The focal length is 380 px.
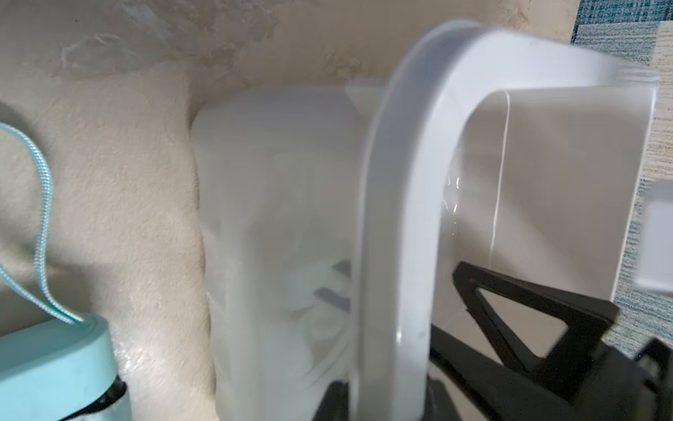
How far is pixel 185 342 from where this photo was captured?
0.672 feet

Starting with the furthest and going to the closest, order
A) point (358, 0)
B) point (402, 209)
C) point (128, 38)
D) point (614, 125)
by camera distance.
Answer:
point (614, 125), point (358, 0), point (128, 38), point (402, 209)

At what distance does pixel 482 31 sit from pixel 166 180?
0.493 ft

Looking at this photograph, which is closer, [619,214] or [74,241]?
[74,241]

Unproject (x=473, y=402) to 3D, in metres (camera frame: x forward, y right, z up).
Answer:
(0.135, 0.051, -0.066)

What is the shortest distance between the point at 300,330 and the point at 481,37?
0.098m

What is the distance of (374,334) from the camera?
74 mm

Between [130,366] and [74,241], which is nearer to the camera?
[74,241]

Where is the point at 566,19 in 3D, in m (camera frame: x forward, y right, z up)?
(0.459, 0.314, 0.245)

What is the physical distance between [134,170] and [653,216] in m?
0.192

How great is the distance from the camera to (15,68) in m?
0.141

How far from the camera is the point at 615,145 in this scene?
25.6cm

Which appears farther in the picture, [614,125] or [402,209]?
[614,125]

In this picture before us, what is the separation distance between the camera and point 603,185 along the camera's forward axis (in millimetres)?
268

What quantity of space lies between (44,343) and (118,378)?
35mm

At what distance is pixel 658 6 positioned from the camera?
458 mm

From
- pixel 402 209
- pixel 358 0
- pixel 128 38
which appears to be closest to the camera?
pixel 402 209

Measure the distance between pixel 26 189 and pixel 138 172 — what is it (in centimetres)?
3.5

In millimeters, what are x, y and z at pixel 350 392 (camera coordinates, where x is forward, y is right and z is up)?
(81, 4, -35)

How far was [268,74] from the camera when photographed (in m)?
0.199

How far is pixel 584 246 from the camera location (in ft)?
0.926

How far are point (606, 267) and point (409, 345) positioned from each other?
0.925 ft

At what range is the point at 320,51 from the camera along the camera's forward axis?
21.6cm
